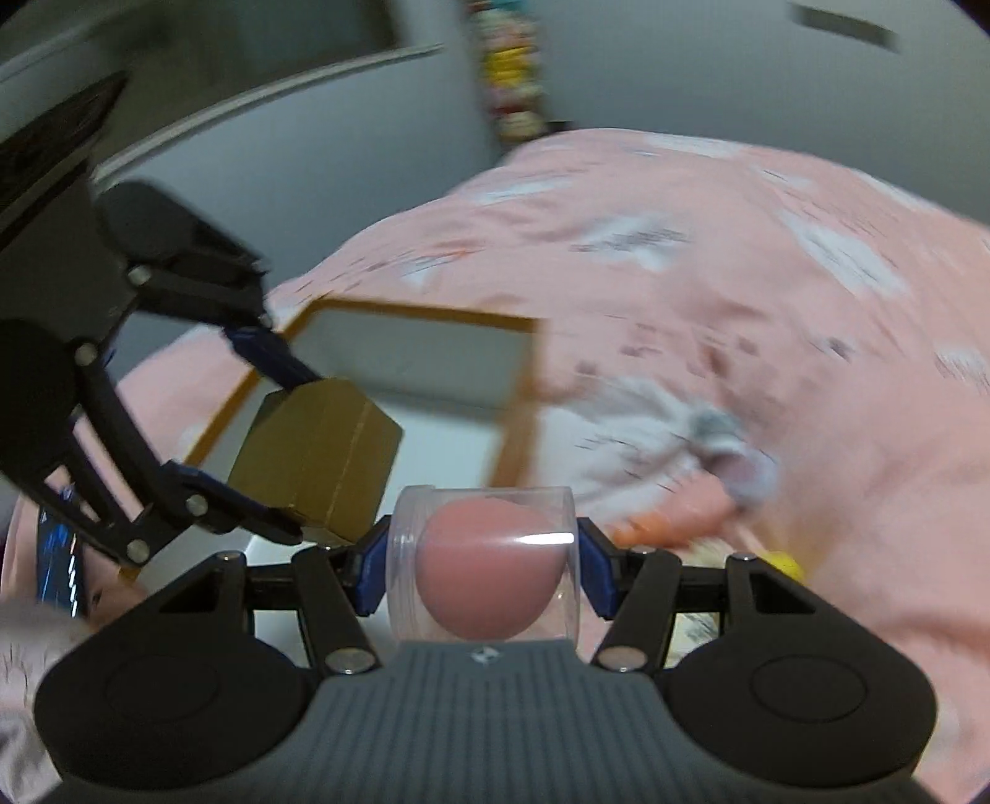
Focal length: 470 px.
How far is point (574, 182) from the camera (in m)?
0.742
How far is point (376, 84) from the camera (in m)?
1.383
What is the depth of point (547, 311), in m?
0.490
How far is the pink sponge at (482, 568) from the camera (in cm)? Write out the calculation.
Actual size ≈ 3.8 cm
Edges: (418, 548), (554, 591)
Size in pixels = √((554 − 418)² + (591 − 548)²) = 143 px
Depth = focal length × actual size / size in pixels = 470 × 3.8 / 143 = 12.5 cm
